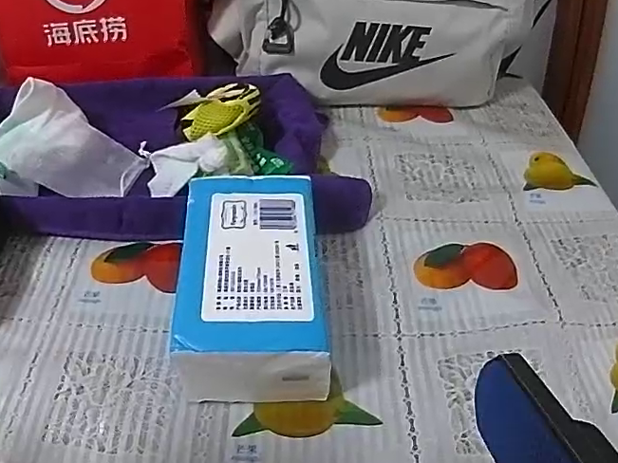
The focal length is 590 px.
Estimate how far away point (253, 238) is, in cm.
37.4
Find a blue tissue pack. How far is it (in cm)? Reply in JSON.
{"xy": [246, 327], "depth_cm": 31.8}
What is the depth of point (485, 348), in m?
0.355
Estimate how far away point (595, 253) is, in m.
0.413
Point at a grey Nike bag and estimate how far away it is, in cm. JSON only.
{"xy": [367, 19], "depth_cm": 56.4}
